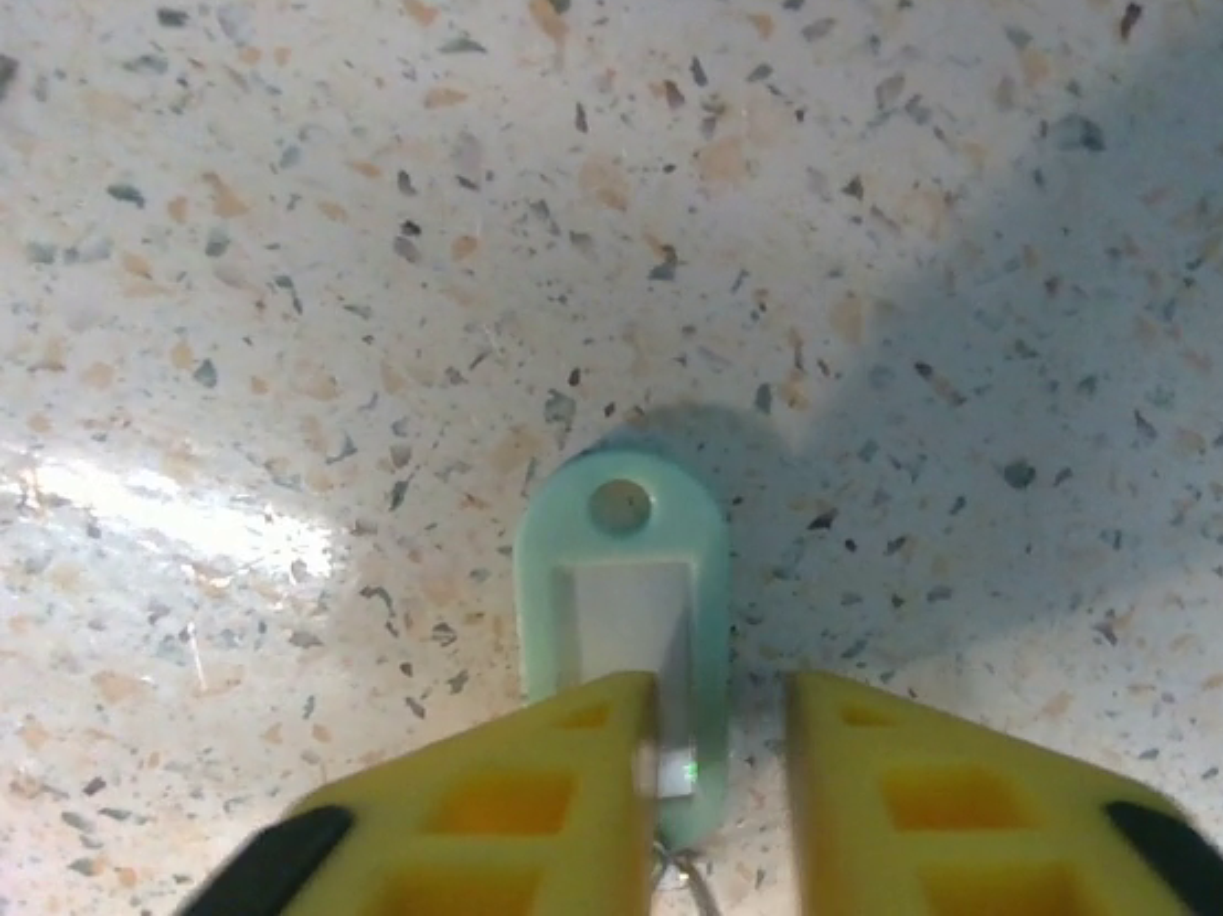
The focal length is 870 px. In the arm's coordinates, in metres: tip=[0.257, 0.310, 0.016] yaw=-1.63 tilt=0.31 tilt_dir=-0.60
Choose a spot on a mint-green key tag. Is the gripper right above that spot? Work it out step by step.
Mint-green key tag: at (625, 586)
Going straight down, the gripper lands at: (720, 708)
Error right in the picture ≈ -0.010 m
Error up in the picture ≈ 0.014 m
Picture right, in the arm's axes = (cos(yaw), sin(yaw)) = (cos(-1.63), sin(-1.63)) = (-0.059, -0.998)
Picture up, in the arm's axes = (-sin(yaw), cos(yaw)) = (0.998, -0.059)
Move = error right * picture right + error up * picture up = -0.010 * (-0.059, -0.998) + 0.014 * (0.998, -0.059) = (0.015, 0.009) m
Goal = tip + move = (0.257, 0.310) + (0.015, 0.009) = (0.272, 0.319) m
Length of the move = sqrt(0.015^2 + 0.009^2) = 0.017 m
Lined up (within 0.02 m)? 0.017 < 0.02, so yes
